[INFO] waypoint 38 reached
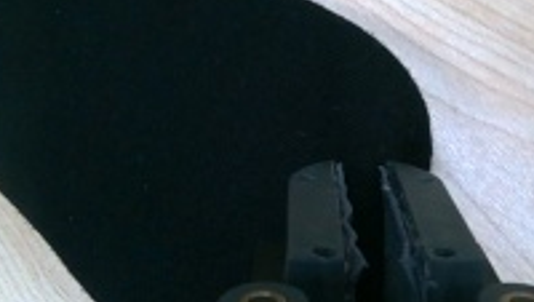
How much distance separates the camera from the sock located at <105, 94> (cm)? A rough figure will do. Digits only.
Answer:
14
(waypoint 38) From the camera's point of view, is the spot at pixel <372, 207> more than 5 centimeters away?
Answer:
Yep.
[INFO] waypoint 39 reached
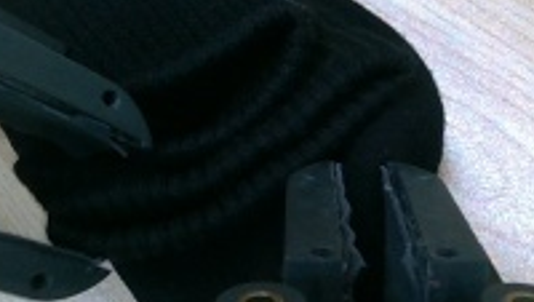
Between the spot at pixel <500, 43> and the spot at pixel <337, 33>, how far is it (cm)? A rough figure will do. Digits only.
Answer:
4
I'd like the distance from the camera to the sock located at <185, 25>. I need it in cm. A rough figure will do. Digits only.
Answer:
12
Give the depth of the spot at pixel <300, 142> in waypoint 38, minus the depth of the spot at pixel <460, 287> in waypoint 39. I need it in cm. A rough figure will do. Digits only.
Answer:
5
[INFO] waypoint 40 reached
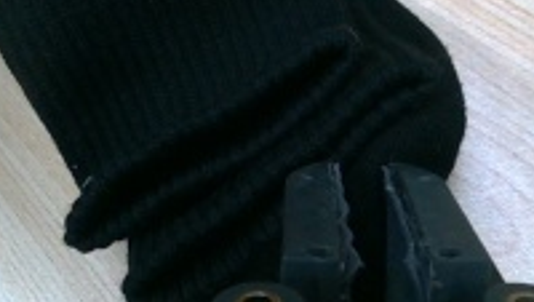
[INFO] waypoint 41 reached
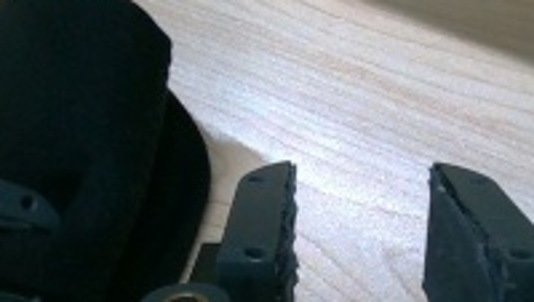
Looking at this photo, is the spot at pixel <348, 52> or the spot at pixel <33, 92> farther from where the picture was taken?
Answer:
spot at pixel <348, 52>
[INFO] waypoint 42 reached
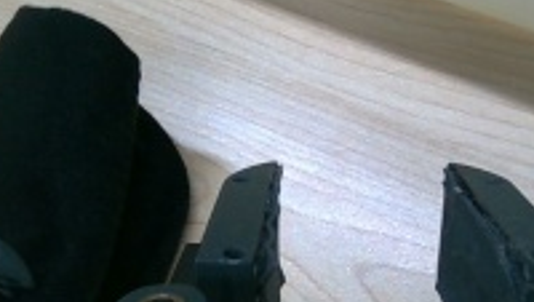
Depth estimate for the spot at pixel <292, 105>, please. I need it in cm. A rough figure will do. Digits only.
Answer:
18
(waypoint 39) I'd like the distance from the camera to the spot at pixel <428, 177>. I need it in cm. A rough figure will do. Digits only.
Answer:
9
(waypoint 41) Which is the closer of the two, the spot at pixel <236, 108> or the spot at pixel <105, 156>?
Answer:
spot at pixel <105, 156>
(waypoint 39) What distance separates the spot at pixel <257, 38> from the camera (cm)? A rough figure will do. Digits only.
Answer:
10
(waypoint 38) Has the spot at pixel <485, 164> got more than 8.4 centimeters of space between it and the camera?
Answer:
Yep.
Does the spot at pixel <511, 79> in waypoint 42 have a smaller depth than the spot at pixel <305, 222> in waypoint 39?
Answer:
Nope.
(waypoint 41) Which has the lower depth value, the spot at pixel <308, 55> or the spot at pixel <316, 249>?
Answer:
spot at pixel <316, 249>
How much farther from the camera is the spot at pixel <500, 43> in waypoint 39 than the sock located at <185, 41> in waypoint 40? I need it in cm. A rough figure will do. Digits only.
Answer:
2
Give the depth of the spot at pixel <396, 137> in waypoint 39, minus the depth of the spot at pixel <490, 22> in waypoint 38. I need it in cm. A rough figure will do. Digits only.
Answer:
-3
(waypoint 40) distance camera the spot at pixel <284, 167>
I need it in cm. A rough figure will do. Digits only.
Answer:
10
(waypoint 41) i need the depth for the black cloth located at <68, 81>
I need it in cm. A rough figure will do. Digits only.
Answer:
14
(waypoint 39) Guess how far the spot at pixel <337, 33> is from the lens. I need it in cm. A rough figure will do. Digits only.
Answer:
11
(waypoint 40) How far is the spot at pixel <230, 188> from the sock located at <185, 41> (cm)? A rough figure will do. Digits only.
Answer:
3
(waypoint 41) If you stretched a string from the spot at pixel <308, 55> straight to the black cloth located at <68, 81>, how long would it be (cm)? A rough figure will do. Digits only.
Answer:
7
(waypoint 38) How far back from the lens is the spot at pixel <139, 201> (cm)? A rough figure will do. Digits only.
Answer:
13
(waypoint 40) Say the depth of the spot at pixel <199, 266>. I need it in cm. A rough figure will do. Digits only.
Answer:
10
